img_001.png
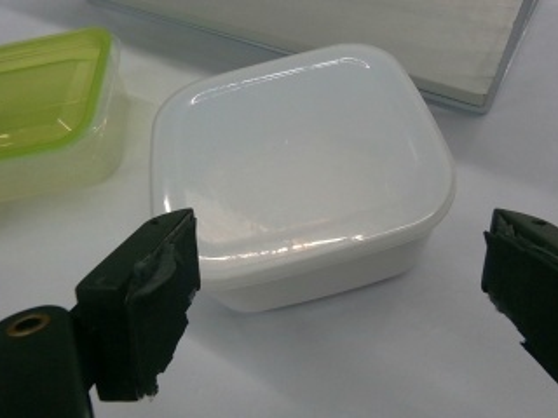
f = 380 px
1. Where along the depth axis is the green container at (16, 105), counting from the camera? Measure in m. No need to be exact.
0.26 metres.
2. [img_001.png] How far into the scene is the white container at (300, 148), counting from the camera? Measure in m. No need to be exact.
0.16 metres.
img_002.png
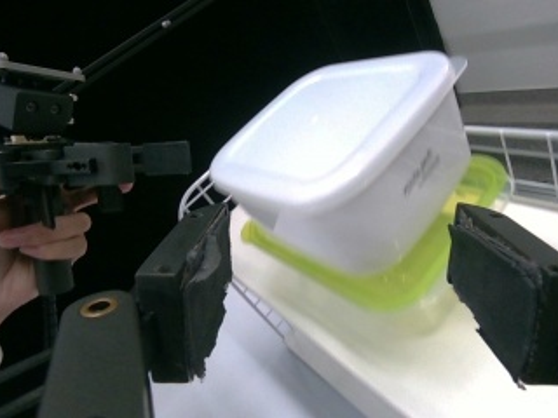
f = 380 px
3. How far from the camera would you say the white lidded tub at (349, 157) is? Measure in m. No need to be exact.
0.16 metres.
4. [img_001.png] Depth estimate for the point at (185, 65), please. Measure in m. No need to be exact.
0.31 metres.
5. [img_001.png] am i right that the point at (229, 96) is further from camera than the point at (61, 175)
No.
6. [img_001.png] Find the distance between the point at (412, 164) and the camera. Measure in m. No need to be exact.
0.15 metres.
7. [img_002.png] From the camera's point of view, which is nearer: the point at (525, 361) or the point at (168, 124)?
The point at (525, 361).
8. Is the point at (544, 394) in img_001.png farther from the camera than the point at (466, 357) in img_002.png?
No.
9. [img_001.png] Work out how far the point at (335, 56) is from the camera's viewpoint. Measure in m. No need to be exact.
0.19 metres.
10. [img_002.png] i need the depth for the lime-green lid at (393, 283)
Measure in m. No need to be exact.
0.18 metres.
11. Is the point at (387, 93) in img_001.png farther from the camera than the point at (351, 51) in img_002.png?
No.
